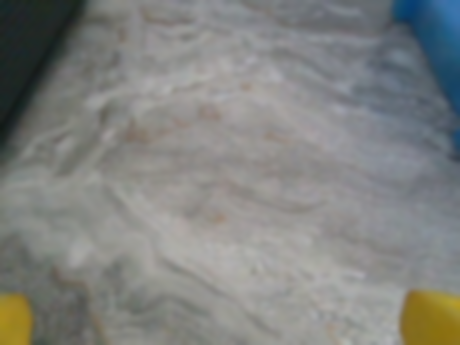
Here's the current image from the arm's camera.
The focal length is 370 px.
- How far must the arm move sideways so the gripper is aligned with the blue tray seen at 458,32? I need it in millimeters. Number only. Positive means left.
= -138
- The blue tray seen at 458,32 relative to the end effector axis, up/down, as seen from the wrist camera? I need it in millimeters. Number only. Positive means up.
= 55
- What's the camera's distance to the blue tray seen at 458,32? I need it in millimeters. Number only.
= 206
